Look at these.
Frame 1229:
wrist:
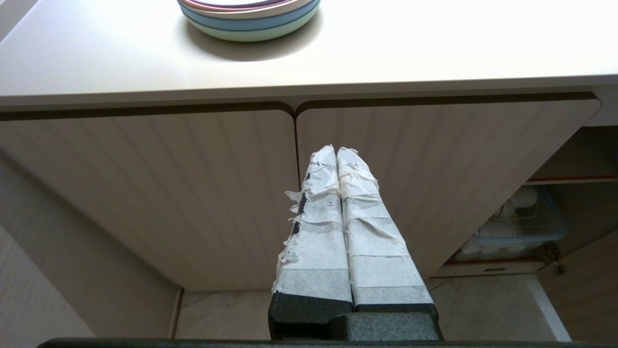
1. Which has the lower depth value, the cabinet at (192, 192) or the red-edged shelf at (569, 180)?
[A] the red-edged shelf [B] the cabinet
B
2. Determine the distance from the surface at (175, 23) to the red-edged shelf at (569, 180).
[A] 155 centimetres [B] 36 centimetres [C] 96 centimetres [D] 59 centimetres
C
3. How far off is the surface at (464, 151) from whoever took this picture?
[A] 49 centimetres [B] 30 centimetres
A
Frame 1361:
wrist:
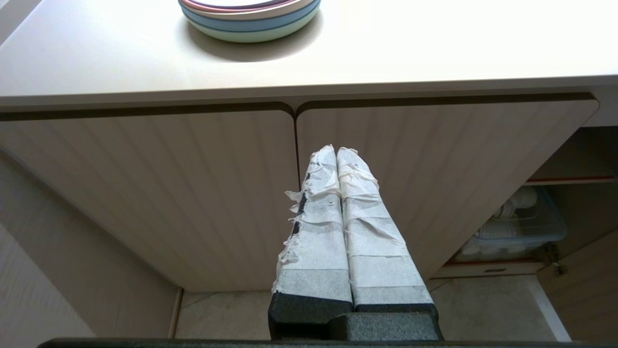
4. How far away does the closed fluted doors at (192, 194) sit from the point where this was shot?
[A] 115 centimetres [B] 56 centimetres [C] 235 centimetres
B
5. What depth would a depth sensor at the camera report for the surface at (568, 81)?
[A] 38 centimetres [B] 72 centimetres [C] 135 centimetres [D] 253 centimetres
A
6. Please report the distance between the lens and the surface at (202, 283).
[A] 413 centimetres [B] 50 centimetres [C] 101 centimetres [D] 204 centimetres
C
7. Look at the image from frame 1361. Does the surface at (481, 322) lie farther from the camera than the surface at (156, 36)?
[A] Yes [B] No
A
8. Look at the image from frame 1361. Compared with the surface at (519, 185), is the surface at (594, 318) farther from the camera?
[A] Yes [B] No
A
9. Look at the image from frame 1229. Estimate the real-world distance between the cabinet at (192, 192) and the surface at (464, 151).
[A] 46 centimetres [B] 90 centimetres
A
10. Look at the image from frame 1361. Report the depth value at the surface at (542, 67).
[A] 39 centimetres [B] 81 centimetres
A
